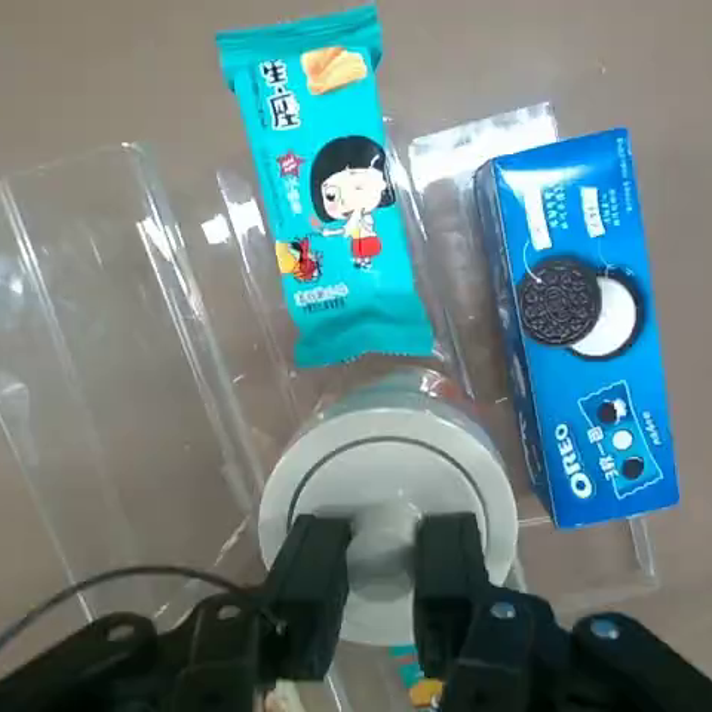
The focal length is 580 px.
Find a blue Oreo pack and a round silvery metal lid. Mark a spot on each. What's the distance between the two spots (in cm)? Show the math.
Blue Oreo pack: pixel (558, 203), depth ≈ 24.6 cm
Round silvery metal lid: pixel (393, 460), depth ≈ 16.5 cm
Offset in the image plane ≈ 11.7 cm
Depth offset = 24.6 - 16.5 = 8.1 cm
Distance = sqrt(offset in the image plane^2 + depth offset^2) = sqrt(11.7^2 + 8.1^2) = 14.2 cm
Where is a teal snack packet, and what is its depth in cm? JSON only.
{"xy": [301, 77], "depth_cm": 19.5}
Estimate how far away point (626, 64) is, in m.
0.32
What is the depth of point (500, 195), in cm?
24.6
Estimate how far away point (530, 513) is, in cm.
36.1
